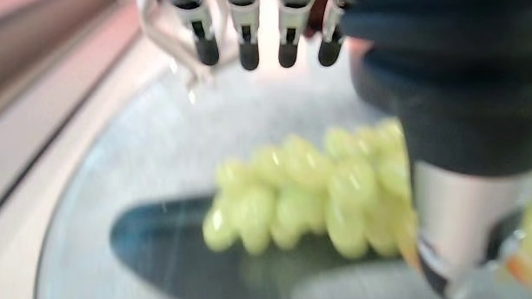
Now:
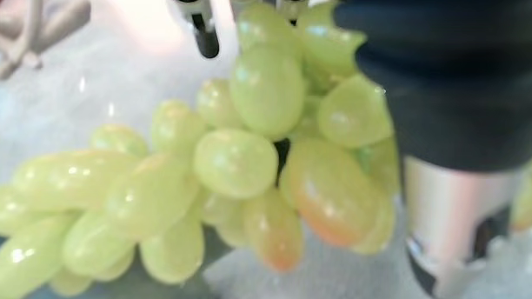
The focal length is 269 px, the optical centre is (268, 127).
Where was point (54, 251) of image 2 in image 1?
[255, 203]
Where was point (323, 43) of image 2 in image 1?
hidden
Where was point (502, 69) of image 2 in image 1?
on the gripper
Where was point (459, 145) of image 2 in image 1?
on the gripper
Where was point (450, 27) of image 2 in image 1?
on the gripper
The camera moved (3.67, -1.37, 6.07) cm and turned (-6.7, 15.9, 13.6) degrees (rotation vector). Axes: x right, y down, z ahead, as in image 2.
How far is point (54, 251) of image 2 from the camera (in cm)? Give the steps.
Same point in image 1: (255, 203)
Lens distortion: small
Corrected for the turn = (255, 203) rotated by (6.7, -15.9, -13.6) degrees = (195, 183)
Shift in x = 195 - 54 = 141 px
Pixels from centre = 195 - 268 = -73 px
Depth = (focal length · move right - pixels from centre · move ahead) / shift = (269 · 3.67 - (-73) · 6.07) / 141 = (987.23 - (-443.11)) / 141 = 1430.34 / 141 = 10.1 cm
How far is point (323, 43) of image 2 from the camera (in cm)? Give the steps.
Same point in image 1: hidden, so can't triangulate
Depth ≈ 9.5 cm
